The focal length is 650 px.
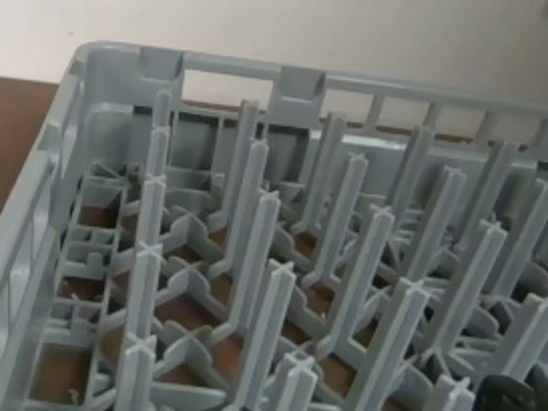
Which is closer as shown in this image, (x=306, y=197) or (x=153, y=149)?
(x=153, y=149)

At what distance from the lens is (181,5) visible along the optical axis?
568 millimetres

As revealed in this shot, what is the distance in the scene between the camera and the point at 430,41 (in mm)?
620

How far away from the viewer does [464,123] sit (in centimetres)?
48.8

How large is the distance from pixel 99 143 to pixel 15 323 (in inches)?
8.93

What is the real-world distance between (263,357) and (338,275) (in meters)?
0.127

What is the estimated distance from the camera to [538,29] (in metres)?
0.627

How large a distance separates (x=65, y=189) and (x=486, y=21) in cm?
43.5

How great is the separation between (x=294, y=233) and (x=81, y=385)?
18.8 centimetres

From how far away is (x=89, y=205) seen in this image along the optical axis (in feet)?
1.381

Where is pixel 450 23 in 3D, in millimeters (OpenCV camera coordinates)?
(153, -164, 614)

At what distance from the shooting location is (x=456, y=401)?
0.233m

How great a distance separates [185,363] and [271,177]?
194 mm

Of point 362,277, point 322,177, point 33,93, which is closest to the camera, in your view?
point 362,277

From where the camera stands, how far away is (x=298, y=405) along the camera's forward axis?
22.9cm

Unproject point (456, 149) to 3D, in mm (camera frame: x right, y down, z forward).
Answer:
(122, -40, 480)

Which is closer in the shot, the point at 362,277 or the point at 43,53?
the point at 362,277

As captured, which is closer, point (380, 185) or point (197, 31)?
point (380, 185)

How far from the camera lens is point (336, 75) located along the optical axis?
0.453 meters

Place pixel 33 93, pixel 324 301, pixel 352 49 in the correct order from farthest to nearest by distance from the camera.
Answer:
1. pixel 352 49
2. pixel 33 93
3. pixel 324 301

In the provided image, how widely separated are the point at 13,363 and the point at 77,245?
140 millimetres

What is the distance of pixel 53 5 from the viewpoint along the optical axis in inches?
21.64

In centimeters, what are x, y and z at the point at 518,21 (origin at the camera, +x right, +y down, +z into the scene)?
(21.2, -16.5, 62.1)
